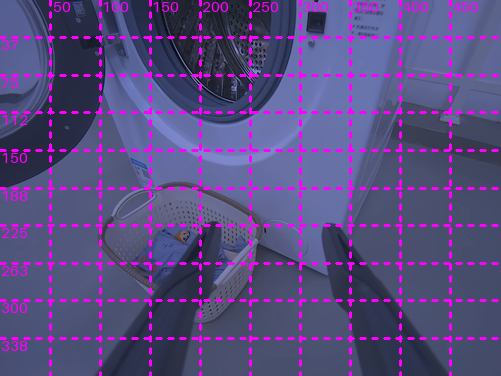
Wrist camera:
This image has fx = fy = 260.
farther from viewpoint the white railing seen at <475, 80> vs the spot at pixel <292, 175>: white railing seen at <475, 80>
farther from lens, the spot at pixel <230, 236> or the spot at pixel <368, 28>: spot at pixel <230, 236>
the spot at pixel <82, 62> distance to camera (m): 0.455
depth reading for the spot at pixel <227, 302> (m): 0.463
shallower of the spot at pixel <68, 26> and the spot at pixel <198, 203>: spot at pixel <68, 26>
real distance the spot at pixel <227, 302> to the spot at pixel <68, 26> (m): 0.525
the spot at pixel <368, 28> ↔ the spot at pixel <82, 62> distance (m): 0.460
